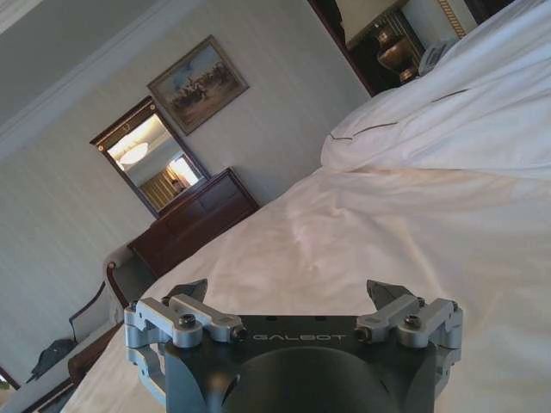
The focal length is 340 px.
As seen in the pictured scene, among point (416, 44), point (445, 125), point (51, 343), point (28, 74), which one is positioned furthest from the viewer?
point (51, 343)

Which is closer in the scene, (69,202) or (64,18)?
(64,18)

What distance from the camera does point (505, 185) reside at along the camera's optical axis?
1.387 ft

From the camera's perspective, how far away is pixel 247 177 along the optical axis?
343.7cm

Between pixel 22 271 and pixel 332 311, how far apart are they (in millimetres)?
4020

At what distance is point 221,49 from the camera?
325.2 cm

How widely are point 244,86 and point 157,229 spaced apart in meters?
1.60

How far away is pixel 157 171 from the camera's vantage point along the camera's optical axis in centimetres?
334.6

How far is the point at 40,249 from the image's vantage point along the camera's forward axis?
3407 millimetres

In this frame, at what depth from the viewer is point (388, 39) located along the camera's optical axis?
207.7 cm

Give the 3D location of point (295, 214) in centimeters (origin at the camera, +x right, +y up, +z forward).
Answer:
(6.5, -1.5, 90.6)

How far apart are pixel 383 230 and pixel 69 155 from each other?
140.96 inches

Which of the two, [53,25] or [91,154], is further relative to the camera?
[91,154]

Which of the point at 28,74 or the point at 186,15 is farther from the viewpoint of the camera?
the point at 186,15

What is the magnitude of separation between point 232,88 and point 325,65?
945 mm

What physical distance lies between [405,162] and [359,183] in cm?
14.0

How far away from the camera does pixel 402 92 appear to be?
774 millimetres

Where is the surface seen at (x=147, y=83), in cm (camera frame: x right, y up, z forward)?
(-119.7, 122.4, 325.3)

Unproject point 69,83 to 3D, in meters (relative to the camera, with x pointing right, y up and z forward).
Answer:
(-1.903, 1.191, 3.155)

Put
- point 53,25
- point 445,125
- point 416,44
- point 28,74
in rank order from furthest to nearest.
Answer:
point 28,74, point 53,25, point 416,44, point 445,125

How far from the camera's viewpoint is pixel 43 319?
350.2cm

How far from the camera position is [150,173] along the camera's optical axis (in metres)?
3.34

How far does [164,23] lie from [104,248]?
7.510 ft
